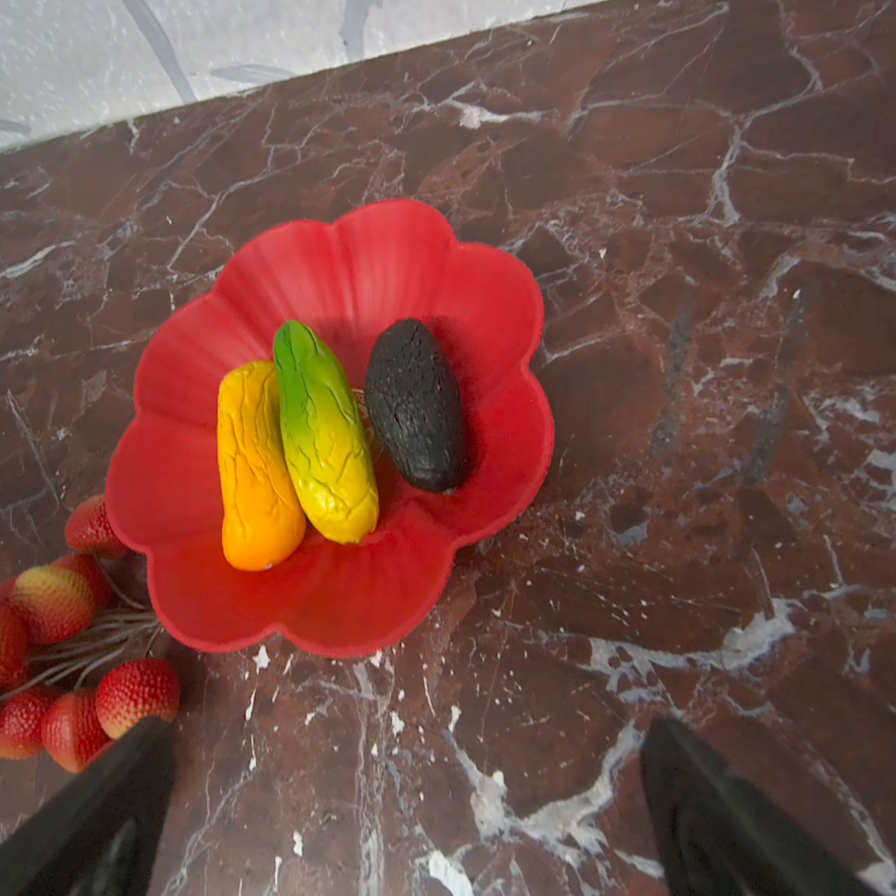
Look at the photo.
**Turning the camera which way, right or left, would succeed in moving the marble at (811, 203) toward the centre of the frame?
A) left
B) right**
B)

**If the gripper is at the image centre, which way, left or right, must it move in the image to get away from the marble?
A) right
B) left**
B)

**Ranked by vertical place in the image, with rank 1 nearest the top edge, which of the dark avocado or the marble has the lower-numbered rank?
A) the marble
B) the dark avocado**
A)

